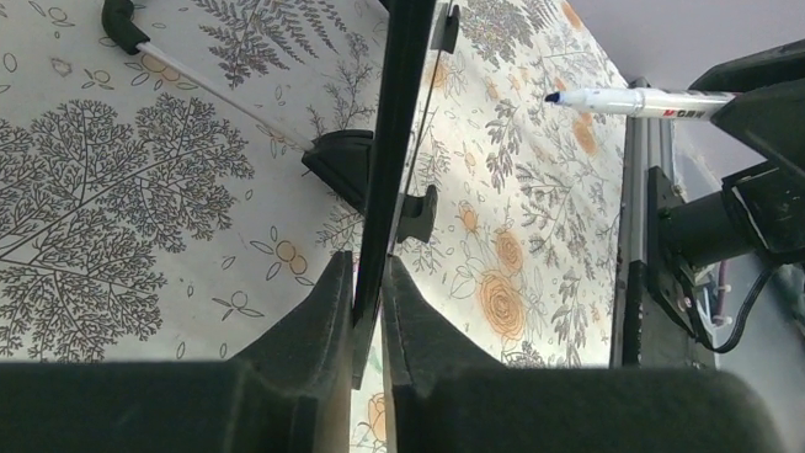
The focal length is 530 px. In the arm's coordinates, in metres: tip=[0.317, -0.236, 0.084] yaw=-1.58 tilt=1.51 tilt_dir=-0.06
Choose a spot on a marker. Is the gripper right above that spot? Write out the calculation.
Marker: pixel (645, 102)
Where the gripper would land: (247, 337)
Offset right in the image ~ 0.065 m
Offset up in the image ~ 0.055 m
Image right, in the arm's axes = (cos(yaw), sin(yaw)) = (cos(-1.58), sin(-1.58)) = (-0.009, -1.000)
Image up, in the arm's axes = (-sin(yaw), cos(yaw)) = (1.000, -0.009)
Move = offset right * image right + offset up * image up = 0.065 * (-0.009, -1.000) + 0.055 * (1.000, -0.009) = (0.054, -0.065) m
Target = tip + move = (0.317, -0.236) + (0.054, -0.065) = (0.371, -0.301) m
Length of the move = sqrt(0.054**2 + (-0.065)**2) = 0.085 m
Lined up (within 0.02 m)? 0.085 >= 0.02, so no
